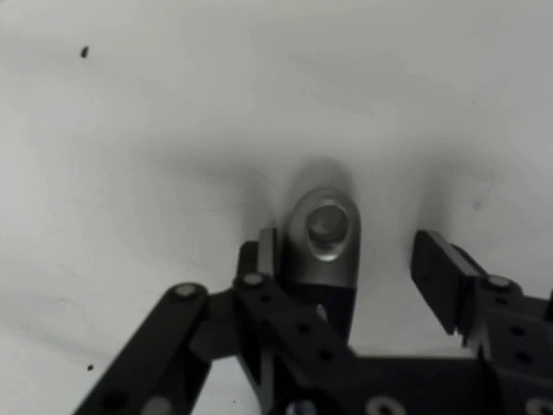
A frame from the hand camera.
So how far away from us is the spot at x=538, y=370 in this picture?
8.5 centimeters
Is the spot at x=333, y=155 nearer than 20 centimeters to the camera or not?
yep
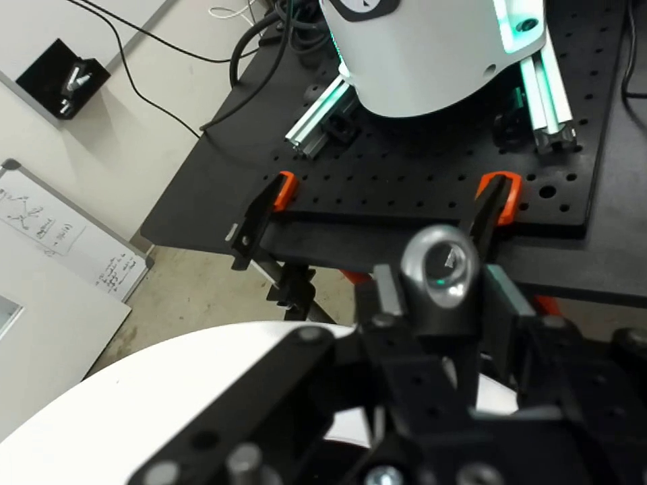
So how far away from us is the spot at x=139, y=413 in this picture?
49.5 centimeters
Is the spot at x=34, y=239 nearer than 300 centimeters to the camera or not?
yep
